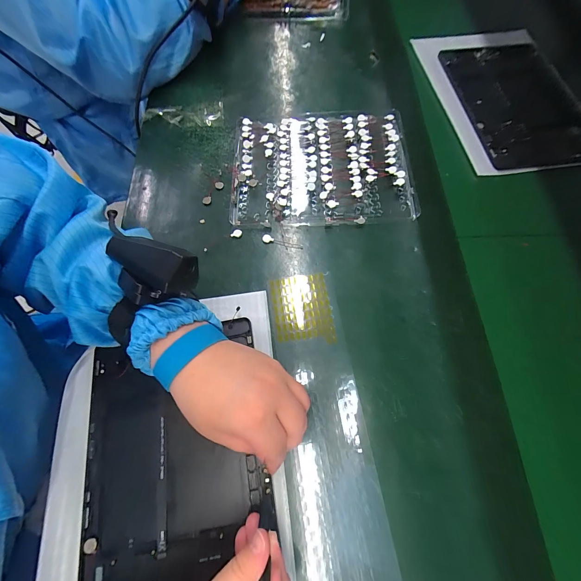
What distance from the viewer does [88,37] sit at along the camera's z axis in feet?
1.115

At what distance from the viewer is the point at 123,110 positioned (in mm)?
544

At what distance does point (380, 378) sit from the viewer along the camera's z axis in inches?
10.32

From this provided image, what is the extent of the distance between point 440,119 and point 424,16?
1.511 ft

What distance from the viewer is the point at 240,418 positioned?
18.4cm

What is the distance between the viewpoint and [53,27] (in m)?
0.335

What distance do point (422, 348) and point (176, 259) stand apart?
0.236 metres

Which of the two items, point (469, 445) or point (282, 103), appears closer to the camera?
point (469, 445)

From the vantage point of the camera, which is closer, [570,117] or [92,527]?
[92,527]

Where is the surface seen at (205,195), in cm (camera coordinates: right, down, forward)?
(-10.7, -12.0, 34.8)

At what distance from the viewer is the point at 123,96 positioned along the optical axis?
0.406 metres

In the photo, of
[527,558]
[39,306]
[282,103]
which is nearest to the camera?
[527,558]

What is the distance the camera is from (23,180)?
8.74 inches

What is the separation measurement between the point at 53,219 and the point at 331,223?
0.260 m

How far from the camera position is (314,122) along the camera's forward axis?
36.2cm

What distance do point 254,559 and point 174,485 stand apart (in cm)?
9.6

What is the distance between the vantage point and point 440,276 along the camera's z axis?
29.0 centimetres

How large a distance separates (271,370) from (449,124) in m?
0.357

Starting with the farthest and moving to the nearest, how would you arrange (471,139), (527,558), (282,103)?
(282,103) → (471,139) → (527,558)

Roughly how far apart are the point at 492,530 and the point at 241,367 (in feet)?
0.768

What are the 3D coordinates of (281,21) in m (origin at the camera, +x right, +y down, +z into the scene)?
(-0.015, -0.462, 0.474)

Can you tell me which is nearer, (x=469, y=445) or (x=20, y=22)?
(x=469, y=445)

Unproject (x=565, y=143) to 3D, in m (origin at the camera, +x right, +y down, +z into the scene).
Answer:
(0.348, -0.186, 0.350)
